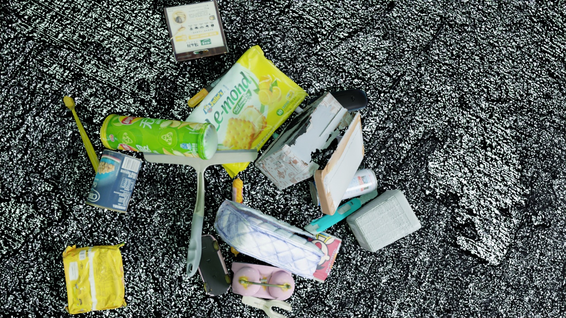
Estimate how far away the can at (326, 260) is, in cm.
82.9
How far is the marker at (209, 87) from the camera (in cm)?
87.2
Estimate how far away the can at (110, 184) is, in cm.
79.4
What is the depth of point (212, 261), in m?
0.80
